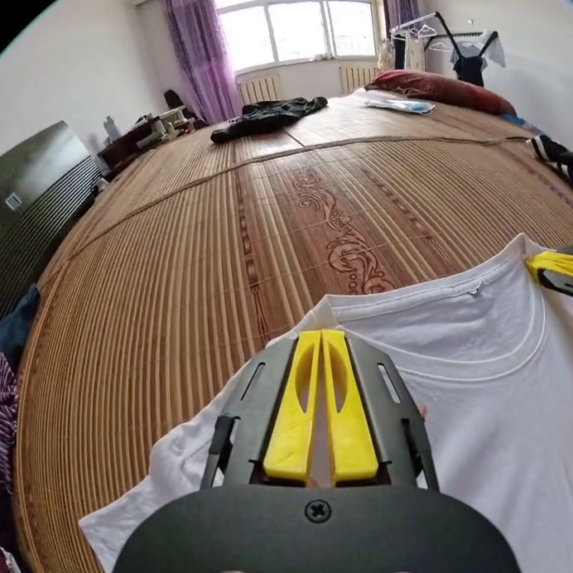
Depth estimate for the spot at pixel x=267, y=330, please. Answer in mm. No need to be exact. 220
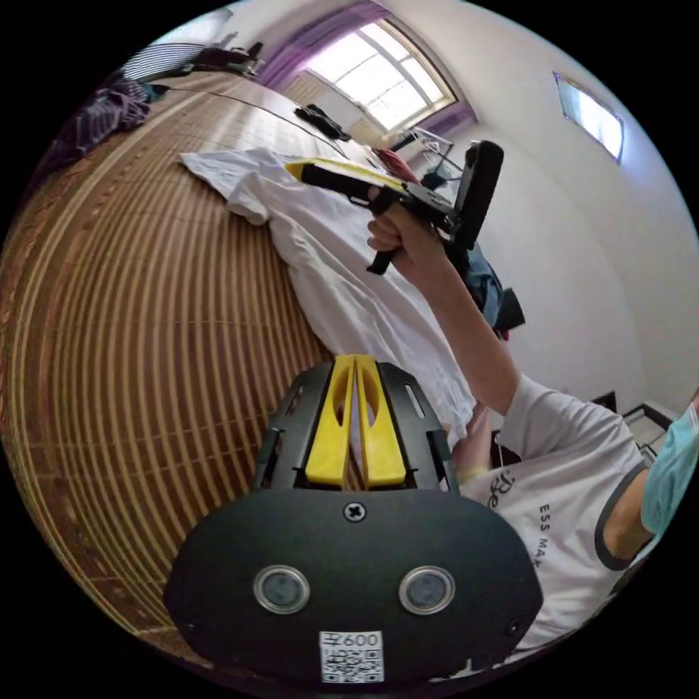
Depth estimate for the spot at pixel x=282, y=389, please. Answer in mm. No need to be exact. 202
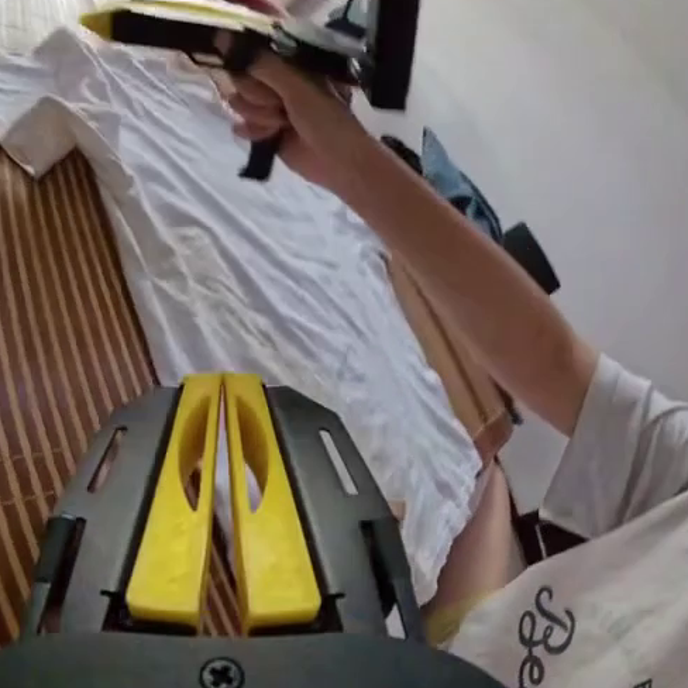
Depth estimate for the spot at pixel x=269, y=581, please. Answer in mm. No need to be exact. 63
